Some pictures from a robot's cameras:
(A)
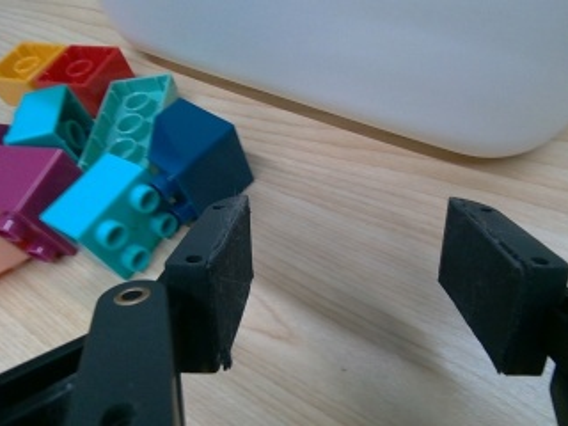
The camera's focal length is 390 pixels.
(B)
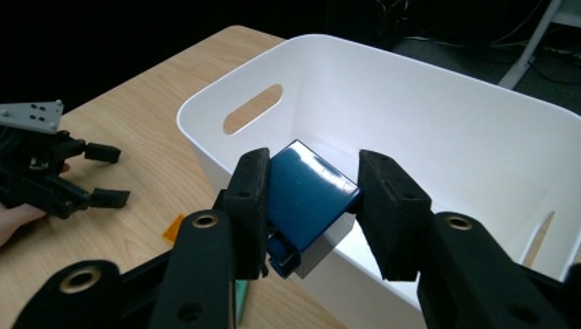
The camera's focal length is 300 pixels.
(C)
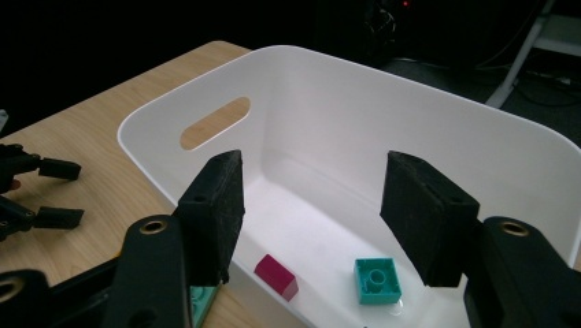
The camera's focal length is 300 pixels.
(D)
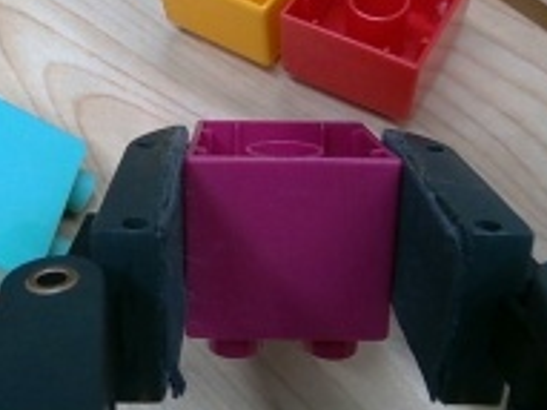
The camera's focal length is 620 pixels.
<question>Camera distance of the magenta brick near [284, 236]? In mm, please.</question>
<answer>88 mm.</answer>
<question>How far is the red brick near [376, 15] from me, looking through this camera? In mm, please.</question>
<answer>138 mm.</answer>
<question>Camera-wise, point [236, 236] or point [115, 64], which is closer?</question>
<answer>Point [236, 236].</answer>
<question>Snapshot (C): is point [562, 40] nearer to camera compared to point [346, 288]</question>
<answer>Nope.</answer>
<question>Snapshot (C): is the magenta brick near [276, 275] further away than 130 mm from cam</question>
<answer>Yep.</answer>
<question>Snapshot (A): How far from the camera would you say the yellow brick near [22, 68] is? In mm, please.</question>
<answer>214 mm.</answer>
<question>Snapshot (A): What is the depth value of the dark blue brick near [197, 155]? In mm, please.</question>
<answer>136 mm.</answer>
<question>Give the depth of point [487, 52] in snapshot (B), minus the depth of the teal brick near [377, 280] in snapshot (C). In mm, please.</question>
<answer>1438 mm.</answer>
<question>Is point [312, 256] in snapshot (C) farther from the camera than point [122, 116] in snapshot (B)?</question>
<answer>Nope.</answer>
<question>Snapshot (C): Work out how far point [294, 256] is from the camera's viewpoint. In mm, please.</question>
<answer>288 mm.</answer>
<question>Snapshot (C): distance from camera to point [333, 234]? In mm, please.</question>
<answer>303 mm.</answer>
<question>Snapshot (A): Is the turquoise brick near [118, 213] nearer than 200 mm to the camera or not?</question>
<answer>Yep.</answer>
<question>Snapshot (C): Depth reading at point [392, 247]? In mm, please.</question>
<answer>285 mm.</answer>
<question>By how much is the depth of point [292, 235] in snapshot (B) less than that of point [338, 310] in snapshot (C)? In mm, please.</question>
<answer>161 mm.</answer>
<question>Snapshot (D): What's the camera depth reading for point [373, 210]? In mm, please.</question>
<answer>88 mm.</answer>
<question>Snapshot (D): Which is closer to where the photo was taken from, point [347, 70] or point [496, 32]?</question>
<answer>Point [347, 70].</answer>
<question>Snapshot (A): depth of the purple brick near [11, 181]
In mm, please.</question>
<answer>143 mm.</answer>
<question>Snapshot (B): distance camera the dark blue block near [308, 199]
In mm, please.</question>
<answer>94 mm.</answer>
